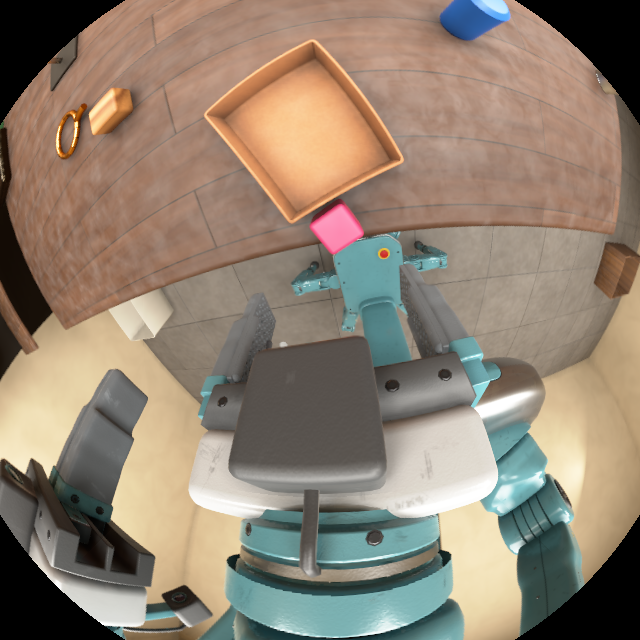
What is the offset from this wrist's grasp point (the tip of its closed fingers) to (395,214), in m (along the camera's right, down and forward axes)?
(0.095, -0.127, 0.119)

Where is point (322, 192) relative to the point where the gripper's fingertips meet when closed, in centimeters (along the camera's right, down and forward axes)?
(-0.6, -14.7, 10.3)

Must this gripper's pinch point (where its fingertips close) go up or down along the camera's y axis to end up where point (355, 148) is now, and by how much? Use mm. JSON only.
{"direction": "up", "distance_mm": 193}

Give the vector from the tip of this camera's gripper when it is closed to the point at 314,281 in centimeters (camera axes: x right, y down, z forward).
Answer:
(-3.3, -14.8, 80.6)

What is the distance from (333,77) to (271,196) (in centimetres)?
17.9

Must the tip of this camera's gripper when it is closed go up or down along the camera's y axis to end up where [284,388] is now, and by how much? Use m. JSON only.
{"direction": "down", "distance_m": 0.033}

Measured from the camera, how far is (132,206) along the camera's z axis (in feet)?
0.857

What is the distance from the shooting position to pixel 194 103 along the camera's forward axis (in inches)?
6.73

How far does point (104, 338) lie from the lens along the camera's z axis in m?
1.237

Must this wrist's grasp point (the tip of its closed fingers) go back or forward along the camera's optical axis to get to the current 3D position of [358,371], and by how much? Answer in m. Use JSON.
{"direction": "back", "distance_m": 0.110}

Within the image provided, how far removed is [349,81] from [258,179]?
0.491ft

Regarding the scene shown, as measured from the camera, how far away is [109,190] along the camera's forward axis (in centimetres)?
23.3

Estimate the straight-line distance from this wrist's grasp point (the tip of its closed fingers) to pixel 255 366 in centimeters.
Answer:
10.9

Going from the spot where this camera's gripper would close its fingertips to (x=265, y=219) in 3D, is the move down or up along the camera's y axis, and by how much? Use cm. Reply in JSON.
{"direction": "up", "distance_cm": 12.4}

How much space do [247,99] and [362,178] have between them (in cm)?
18.5

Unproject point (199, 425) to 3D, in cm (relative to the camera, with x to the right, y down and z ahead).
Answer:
(-142.1, 124.4, 220.0)

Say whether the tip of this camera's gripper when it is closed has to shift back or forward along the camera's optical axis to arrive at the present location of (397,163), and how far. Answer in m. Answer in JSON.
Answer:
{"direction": "forward", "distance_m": 0.032}

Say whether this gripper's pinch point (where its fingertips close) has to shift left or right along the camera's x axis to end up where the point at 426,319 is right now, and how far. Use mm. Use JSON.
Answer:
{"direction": "right", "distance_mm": 41}

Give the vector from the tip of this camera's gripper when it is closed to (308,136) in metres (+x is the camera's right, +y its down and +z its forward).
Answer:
(-0.023, -0.207, 0.055)

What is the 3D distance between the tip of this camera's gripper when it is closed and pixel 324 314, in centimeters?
121.9
